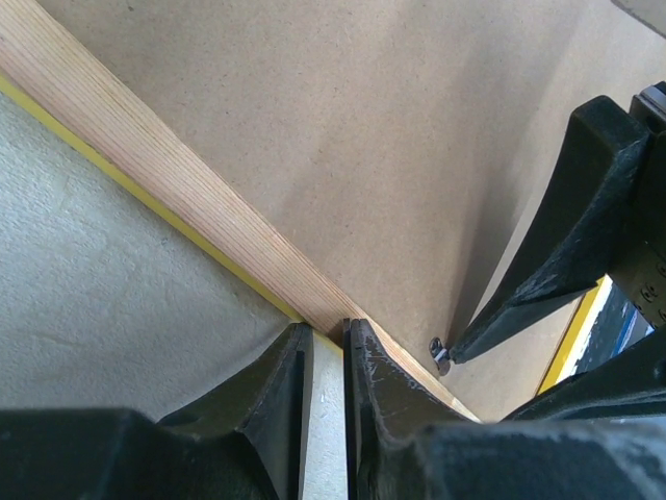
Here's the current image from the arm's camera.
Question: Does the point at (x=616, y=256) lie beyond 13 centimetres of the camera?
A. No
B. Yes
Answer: B.

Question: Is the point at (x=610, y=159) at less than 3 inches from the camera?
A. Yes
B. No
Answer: B.

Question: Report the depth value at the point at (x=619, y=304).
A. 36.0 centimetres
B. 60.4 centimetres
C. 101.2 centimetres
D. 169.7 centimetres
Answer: A.

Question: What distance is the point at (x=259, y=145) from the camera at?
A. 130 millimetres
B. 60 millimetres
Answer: A.

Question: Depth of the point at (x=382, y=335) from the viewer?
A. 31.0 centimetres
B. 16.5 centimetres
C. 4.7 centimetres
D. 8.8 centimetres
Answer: B.

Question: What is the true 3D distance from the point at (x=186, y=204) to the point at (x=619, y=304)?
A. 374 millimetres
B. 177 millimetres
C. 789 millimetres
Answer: A.

